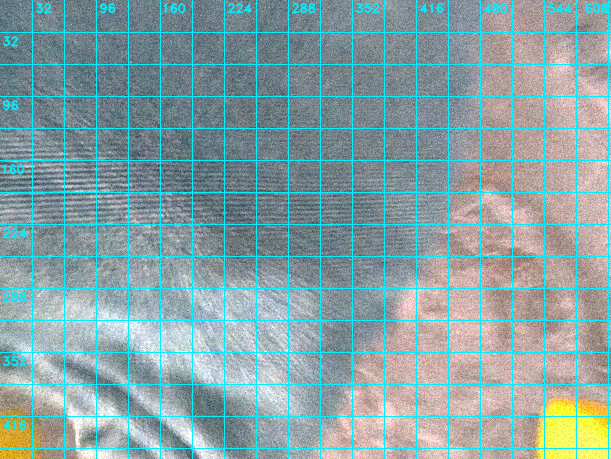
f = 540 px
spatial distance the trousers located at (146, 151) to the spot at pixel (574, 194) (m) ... 0.237
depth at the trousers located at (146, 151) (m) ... 0.109
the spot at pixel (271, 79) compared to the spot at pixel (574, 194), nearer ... spot at pixel (271, 79)
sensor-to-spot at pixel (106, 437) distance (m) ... 0.137
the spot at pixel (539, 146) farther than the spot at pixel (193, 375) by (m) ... 0.141
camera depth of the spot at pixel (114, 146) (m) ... 0.106
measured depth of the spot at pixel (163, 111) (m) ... 0.114
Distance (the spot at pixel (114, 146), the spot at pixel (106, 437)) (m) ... 0.079
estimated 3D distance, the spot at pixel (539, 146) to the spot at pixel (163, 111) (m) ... 0.210
